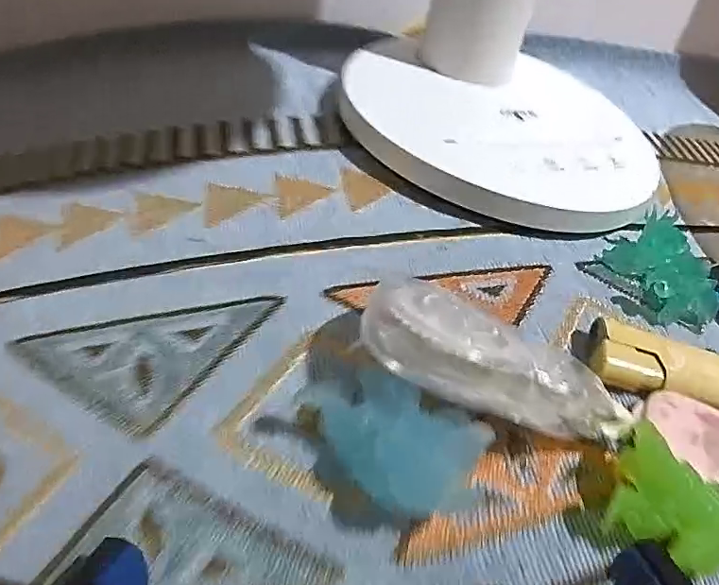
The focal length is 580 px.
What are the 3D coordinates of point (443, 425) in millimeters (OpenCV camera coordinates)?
(20, 32, 135)

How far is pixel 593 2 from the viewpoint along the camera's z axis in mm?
334

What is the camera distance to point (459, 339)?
13.9 centimetres

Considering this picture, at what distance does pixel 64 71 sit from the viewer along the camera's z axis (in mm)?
259

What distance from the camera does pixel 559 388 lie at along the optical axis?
0.487 ft

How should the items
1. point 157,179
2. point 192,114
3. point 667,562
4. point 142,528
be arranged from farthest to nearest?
point 192,114 > point 157,179 > point 142,528 > point 667,562

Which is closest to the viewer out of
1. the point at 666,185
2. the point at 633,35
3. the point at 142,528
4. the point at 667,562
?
the point at 667,562

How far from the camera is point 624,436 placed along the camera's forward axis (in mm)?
147

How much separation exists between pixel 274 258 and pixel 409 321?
0.068 meters

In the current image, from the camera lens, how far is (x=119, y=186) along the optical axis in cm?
20.8

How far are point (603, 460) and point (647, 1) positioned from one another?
343 millimetres

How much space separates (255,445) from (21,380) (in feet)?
0.238

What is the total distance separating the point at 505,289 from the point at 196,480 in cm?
12.0

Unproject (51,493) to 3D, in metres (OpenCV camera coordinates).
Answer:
(-0.078, 0.048, 0.125)

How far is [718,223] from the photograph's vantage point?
26.5cm

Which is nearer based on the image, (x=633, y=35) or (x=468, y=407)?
(x=468, y=407)

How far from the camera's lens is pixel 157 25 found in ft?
0.927

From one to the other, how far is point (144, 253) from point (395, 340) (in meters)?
0.096

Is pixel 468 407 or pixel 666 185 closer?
pixel 468 407

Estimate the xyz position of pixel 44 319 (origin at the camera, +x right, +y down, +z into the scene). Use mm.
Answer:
(-97, 6, 161)

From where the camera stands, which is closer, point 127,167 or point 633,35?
point 127,167

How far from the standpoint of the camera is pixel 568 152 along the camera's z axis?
0.793 feet

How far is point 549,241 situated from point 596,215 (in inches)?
0.87
